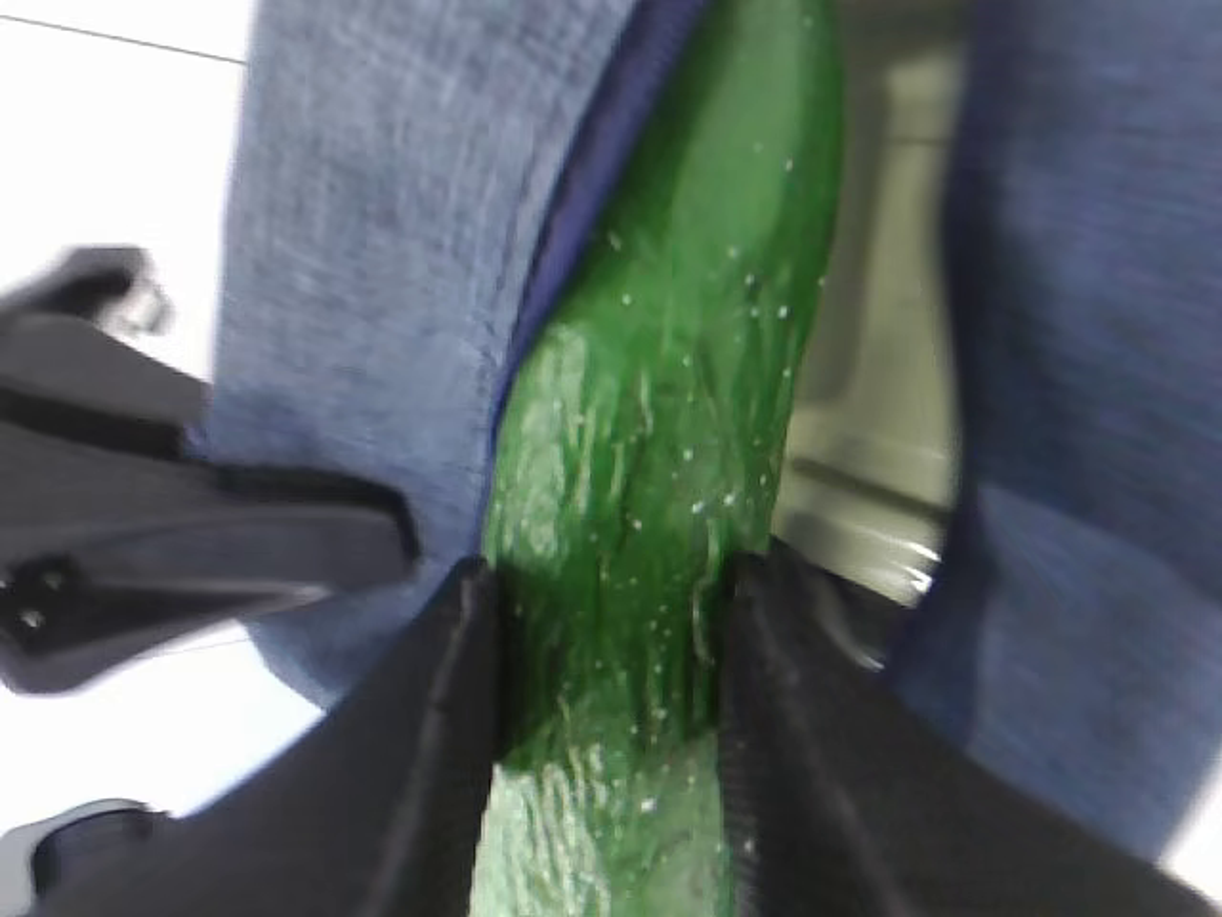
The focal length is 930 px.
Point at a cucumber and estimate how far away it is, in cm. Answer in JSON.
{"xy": [646, 411], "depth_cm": 10.2}
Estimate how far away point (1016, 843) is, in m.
0.063
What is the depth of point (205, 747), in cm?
92.9
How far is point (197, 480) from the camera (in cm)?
14.1
